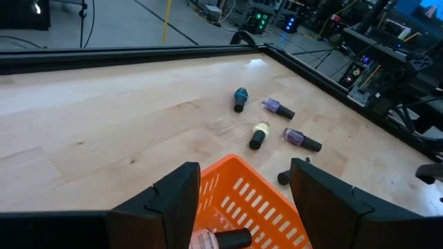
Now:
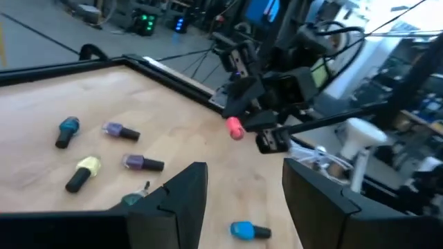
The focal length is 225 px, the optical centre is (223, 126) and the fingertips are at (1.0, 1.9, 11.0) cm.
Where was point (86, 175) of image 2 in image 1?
[262, 137]
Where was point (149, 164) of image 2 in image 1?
[308, 142]
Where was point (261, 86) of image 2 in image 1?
out of view
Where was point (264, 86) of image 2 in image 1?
out of view
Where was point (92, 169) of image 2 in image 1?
[266, 133]
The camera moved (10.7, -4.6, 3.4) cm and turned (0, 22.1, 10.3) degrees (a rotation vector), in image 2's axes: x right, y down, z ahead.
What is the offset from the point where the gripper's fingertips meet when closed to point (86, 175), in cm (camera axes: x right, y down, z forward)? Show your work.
Same point in image 1: (262, 137)
Lens distortion: small
With the camera's turn undone = (262, 137) rotated by (0, -22.1, -10.3) degrees = (176, 138)
Parallax in x = 176 - 86 = 90 px
Pixels from centre = 176 - 223 = -47 px
Depth = (focal length * move right - pixels from centre * move ahead) / parallax = (225 * 10.7 - (-47) * 3.4) / 90 = (2407.5 - (-159.8)) / 90 = 2567.3 / 90 = 28.5 cm
Right of the camera ≈ -17.5 cm
Down from the camera ≈ 6.2 cm
Offset = (right, down, depth) - fingertips = (-17.5, 6.2, 28.5) - (1.0, 1.9, 11.0) = (-18.5, 4.3, 17.5) cm
Is that point where the fingertips would close? no
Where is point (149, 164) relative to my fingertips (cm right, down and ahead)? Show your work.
Same point in image 1: (308, 142)
Lens distortion: small
With the camera's turn undone = (308, 142) rotated by (0, -22.1, -10.3) degrees = (219, 134)
Parallax in x = 219 - 149 = 70 px
Pixels from centre = 219 - 223 = -4 px
Depth = (focal length * move right - pixels from centre * move ahead) / parallax = (225 * 10.7 - (-4) * 3.4) / 70 = (2407.5 - (-13.6)) / 70 = 2421.1 / 70 = 34.6 cm
Right of the camera = (x - centre x) * depth / focal length = (149 - 223) * 34.6 / 225 = -11.4 cm
Down from the camera = (y - centre y) * depth / focal length = (164 - 126) * 34.6 / 225 = 5.8 cm
Offset = (right, down, depth) - fingertips = (-11.4, 5.8, 34.6) - (1.0, 1.9, 11.0) = (-12.4, 3.9, 23.6) cm
Is that point where the fingertips would close? no
